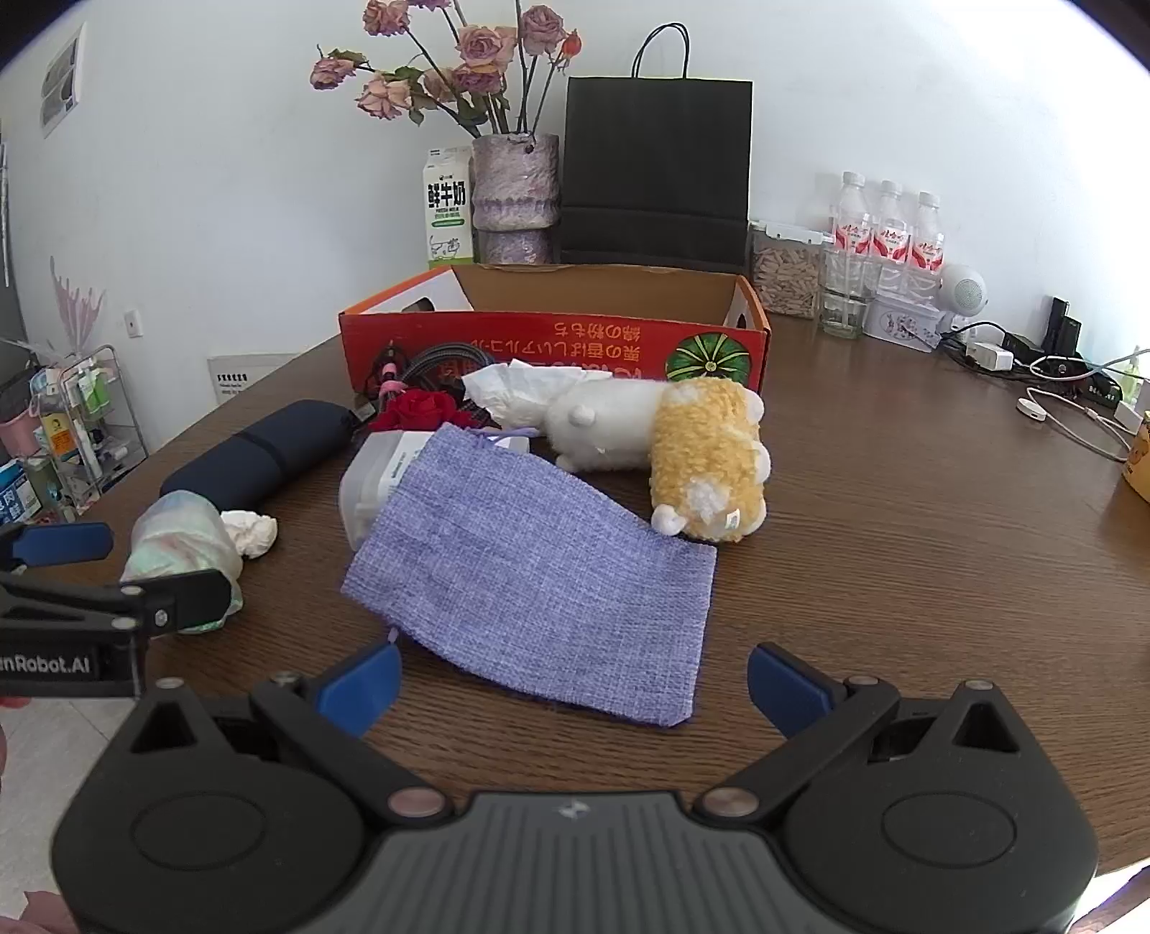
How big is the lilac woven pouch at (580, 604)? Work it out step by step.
Actual span: about 13.7 cm
Opposite edges: (385, 503), (700, 667)
Span in pixels = sqrt((700 - 385)^2 + (667 - 503)^2) = 355 px
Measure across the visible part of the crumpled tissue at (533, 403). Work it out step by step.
Actual span: about 3.6 cm
Opposite edges: (531, 427), (538, 366)
Span in pixels = sqrt((538 - 531)^2 + (427 - 366)^2) = 61 px
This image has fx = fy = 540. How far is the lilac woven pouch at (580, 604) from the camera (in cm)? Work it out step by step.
Distance = focal length * actual span / span in pixels = 540 * 13.7 / 355 = 20.8 cm
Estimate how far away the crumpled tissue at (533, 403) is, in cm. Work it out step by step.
Distance = focal length * actual span / span in pixels = 540 * 3.6 / 61 = 31.9 cm
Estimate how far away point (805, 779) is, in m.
0.059
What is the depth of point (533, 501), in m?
0.222
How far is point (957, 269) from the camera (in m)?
0.572
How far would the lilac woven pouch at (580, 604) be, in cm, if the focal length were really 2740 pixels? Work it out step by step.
Distance = focal length * actual span / span in pixels = 2740 * 13.7 / 355 = 105.7 cm
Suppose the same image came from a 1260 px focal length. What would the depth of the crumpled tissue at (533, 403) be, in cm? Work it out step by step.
Distance = focal length * actual span / span in pixels = 1260 * 3.6 / 61 = 74.4 cm
